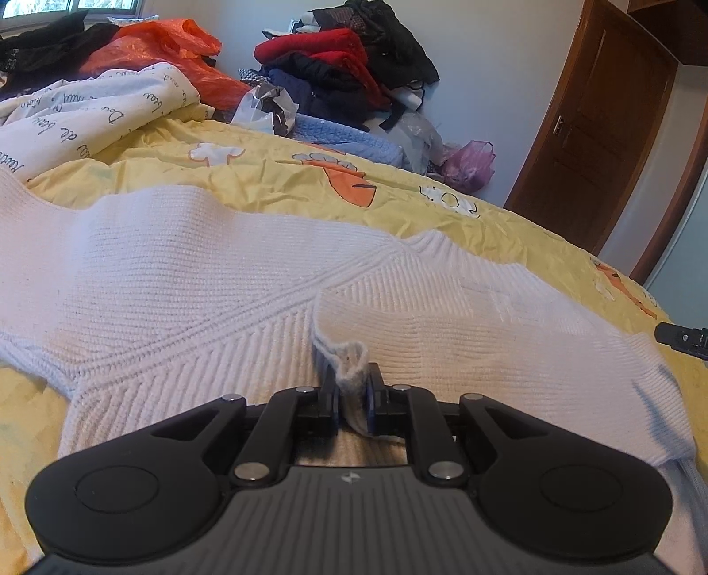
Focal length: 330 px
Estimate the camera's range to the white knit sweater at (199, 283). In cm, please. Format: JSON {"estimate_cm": 17.2}
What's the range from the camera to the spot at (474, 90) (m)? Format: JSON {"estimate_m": 1.709}
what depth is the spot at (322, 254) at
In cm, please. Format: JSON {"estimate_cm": 24.1}
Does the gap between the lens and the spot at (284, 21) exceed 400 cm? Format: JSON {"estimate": false}
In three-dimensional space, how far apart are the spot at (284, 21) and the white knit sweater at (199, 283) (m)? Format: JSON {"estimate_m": 2.358}
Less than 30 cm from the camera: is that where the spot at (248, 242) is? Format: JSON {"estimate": true}
